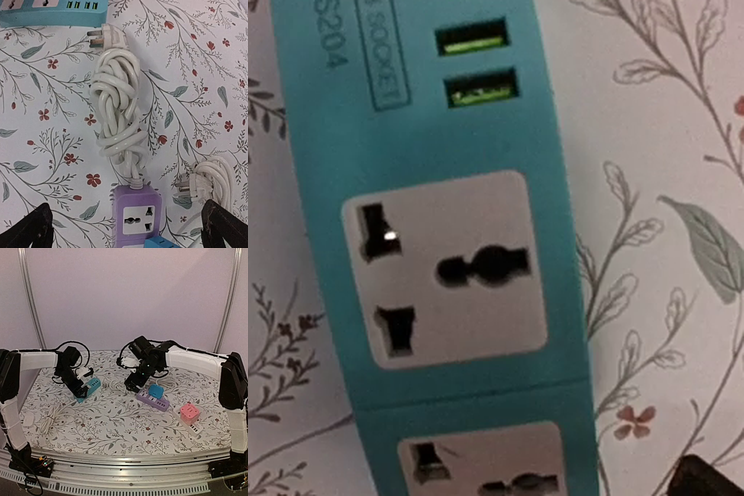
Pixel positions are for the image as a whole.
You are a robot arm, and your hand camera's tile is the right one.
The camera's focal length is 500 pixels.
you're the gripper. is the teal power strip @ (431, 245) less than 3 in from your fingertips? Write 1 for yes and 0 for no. 1
